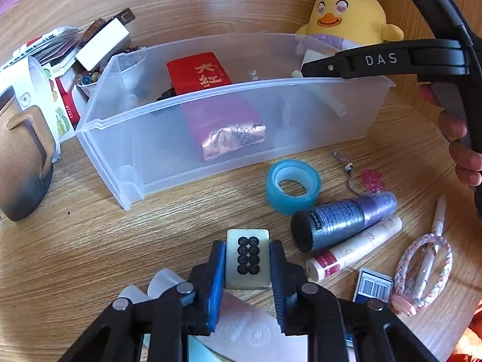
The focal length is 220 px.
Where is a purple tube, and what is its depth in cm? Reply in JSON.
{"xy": [317, 228], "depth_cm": 11.5}
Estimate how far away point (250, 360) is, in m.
0.089
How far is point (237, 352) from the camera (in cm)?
9.0
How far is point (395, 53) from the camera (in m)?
0.076
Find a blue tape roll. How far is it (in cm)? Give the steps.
Pixel: (288, 169)
Edges: (266, 183), (318, 192)
Size in pixels = √((318 - 266)² + (192 - 183)²) = 53 px
Real size ≈ 3.7 cm
Distance from the camera = focal length · real size / size in pixels = 220 · 3.7 / 53 = 15.4 cm
